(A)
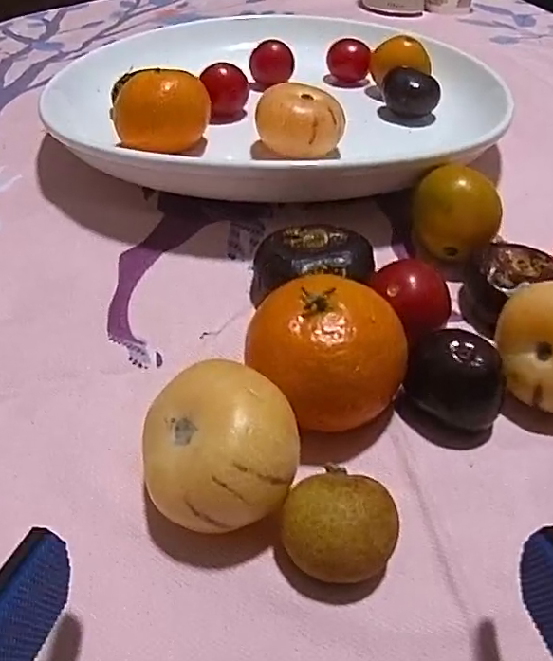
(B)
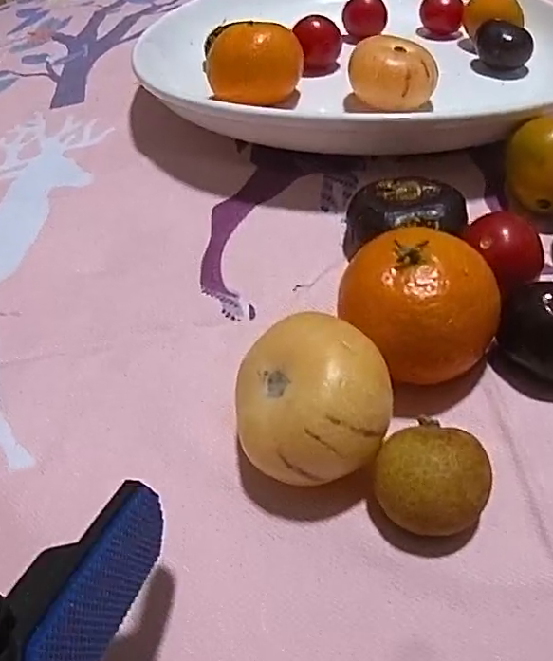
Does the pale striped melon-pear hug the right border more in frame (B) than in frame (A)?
Yes
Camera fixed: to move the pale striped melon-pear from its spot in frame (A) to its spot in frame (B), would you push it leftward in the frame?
No
